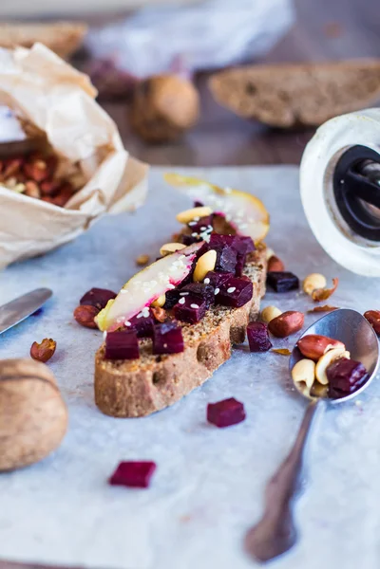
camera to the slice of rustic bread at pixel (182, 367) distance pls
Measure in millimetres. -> The slice of rustic bread at pixel (182, 367) lies at roughly 369 mm from the camera.
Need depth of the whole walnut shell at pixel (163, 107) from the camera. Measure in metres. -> The distance from the camera to the whole walnut shell at pixel (163, 107) is 0.616 m.
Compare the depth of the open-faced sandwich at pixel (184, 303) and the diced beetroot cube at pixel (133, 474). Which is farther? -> Of the open-faced sandwich at pixel (184, 303) and the diced beetroot cube at pixel (133, 474), the one farther from the camera is the open-faced sandwich.
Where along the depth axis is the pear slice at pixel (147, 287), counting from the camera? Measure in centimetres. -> Seen from the camera, the pear slice at pixel (147, 287) lies at a depth of 39.3 cm.
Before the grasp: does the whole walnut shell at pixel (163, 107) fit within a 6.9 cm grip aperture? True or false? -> true
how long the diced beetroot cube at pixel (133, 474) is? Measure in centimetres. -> End to end, the diced beetroot cube at pixel (133, 474) spans about 1.5 cm.
